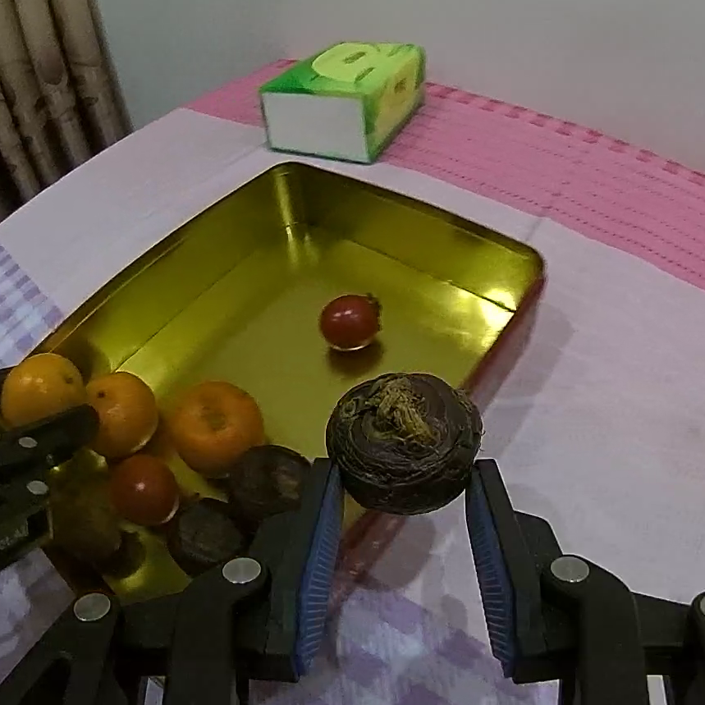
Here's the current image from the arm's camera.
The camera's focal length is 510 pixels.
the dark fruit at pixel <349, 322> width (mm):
29
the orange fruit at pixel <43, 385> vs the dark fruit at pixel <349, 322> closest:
orange fruit
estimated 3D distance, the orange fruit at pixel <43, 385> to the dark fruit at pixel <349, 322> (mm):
143
